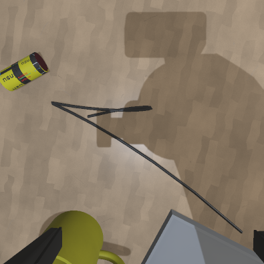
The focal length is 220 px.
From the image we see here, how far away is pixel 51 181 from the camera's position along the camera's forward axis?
0.29 m

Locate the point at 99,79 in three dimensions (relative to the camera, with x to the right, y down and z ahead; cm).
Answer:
(-4.0, -6.5, 27.4)

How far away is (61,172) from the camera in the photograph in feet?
0.96

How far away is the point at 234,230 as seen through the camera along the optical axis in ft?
0.94

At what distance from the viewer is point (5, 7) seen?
0.27m

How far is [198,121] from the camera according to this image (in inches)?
10.70

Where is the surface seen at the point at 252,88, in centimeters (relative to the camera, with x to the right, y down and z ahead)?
(14.5, -5.2, 26.3)

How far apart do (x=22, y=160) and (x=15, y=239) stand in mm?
109

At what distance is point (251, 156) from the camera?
27.3cm

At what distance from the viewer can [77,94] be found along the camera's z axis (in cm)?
27.8

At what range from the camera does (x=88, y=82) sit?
0.903 feet

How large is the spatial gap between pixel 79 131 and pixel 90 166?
0.05 meters

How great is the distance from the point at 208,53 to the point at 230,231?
0.22 meters

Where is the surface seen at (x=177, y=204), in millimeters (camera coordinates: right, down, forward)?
(58, 91, 286)

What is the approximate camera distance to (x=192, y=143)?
0.28 m
